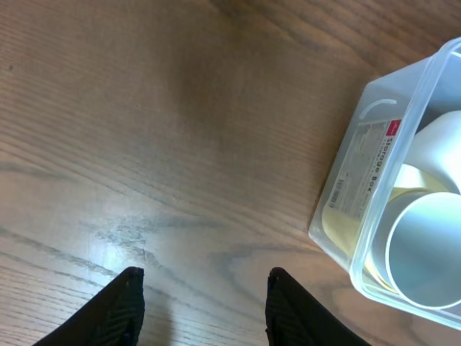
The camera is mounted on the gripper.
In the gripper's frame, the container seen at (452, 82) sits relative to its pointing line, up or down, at 3.3 cm up.
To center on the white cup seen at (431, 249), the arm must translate right.
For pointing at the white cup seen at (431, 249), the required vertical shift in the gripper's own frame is down.
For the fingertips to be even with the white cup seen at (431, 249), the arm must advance 10.2 cm.
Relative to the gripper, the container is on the right.
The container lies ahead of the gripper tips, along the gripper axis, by 16.9 cm.
